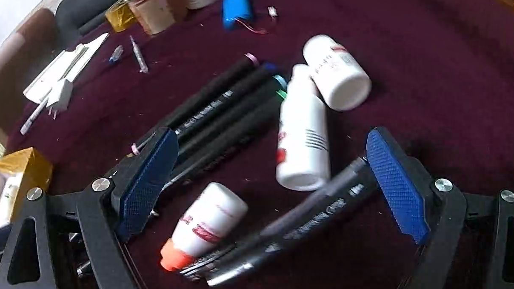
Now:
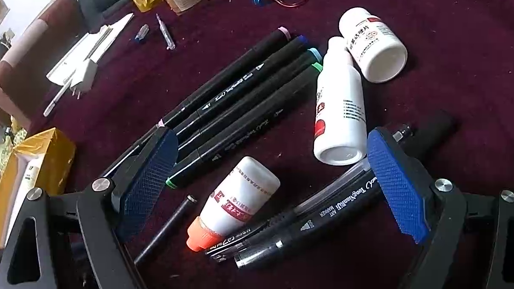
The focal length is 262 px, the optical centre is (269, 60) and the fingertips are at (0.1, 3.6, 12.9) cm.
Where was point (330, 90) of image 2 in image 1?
[292, 120]
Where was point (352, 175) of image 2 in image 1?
[315, 200]
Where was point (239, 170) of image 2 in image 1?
[207, 195]
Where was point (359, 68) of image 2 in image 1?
[322, 97]
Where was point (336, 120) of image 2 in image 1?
[297, 149]
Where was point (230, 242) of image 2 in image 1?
[201, 262]
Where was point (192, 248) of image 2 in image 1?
[166, 268]
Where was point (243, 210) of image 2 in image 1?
[212, 232]
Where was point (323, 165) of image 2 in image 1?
[287, 191]
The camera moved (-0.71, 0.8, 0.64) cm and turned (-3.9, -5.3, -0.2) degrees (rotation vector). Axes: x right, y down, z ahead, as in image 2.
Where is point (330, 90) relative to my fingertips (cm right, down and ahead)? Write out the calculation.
Match in image 1: (292, 120)
Lens distortion: too large to triangulate
Estimated depth ≈ 15.0 cm
Right of the camera = (x - centre x) × depth / focal length = (330 - 269) × 15.0 / 262 = 3.5 cm
Down from the camera = (y - centre y) × depth / focal length = (90 - 60) × 15.0 / 262 = 1.7 cm
Offset = (right, down, depth) - fingertips = (3.5, 1.7, 15.0) - (0.1, 3.6, 12.9) = (3.4, -1.9, 2.1) cm
Would the fingertips close on that exact spot? no
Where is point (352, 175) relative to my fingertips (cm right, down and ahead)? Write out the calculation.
Match in image 1: (315, 200)
Lens distortion: too large to triangulate
Estimated depth ≈ 12.3 cm
Right of the camera ≈ 4.4 cm
Down from the camera ≈ 6.1 cm
Offset = (right, down, depth) - fingertips = (4.4, 6.1, 12.3) - (0.1, 3.6, 12.9) = (4.3, 2.5, -0.6) cm
Would the fingertips close on that exact spot? no
